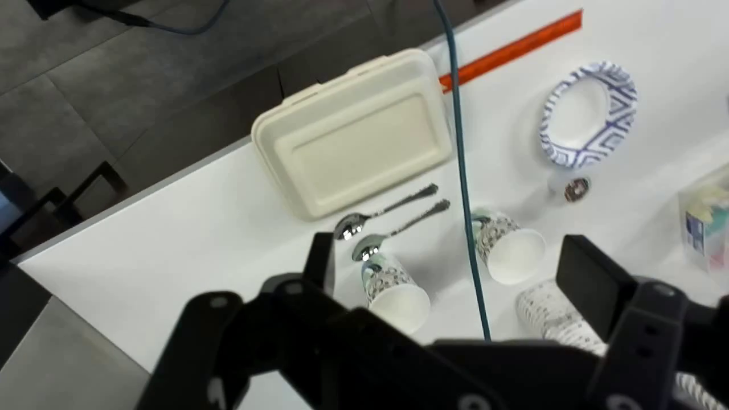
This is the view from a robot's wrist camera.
How much farther off is the point at column 42, row 107 than the counter seen at column 199, row 240, in centimeters? 66.5
The point at column 567, row 335 is it farther from camera than the point at column 159, row 87? Write 1 for yes and 0 for no. 0
Identify the one closer to the camera: the point at column 159, row 142 or the point at column 706, row 59. point at column 706, row 59
How far away from the viewer does the point at column 593, row 91 sit, in centimeters? 60.2
For this image, determine the depth of the point at column 469, row 113. [centimeters] 57.9
